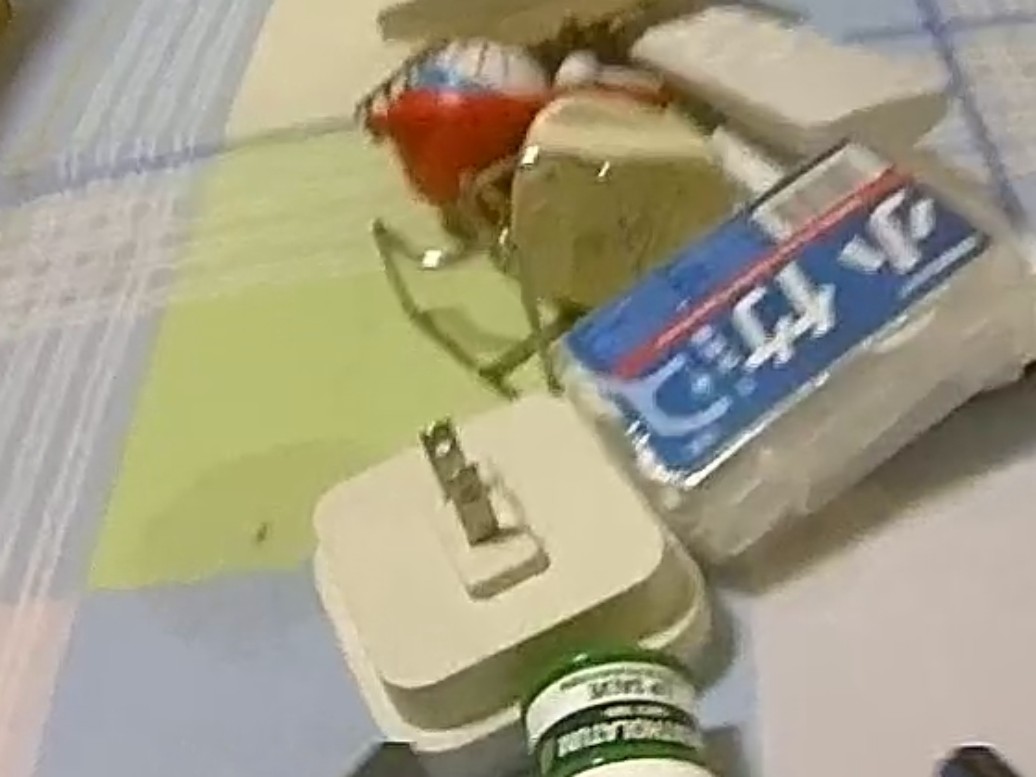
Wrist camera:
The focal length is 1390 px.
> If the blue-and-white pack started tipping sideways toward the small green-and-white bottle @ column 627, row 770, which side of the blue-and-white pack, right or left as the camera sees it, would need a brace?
Left
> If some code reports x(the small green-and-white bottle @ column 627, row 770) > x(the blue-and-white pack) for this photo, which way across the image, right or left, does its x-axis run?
Left
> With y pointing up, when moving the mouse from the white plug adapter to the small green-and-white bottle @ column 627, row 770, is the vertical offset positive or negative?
Negative
